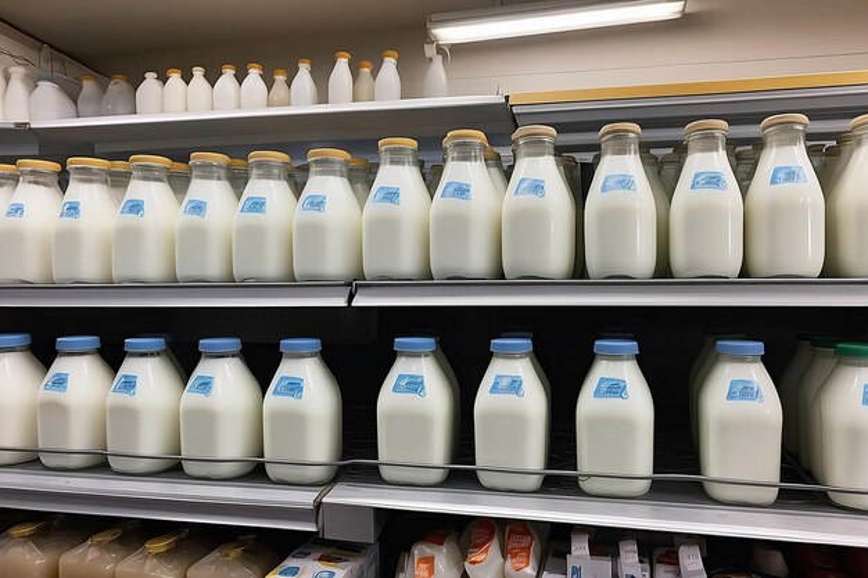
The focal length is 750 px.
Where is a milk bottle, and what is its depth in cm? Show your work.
Position in the image: (739, 426)
Opposite edges: (736, 341), (742, 503)
Apparent size = sqrt((742 - 736)**2 + (503 - 341)**2) = 162 px
Actual size ~ 21.8 cm
Depth = focal length * actual size / apparent size = 750 * 21.8 / 162 = 100.9 cm
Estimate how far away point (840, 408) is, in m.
0.99
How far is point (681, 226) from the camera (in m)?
1.04
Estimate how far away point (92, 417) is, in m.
1.21
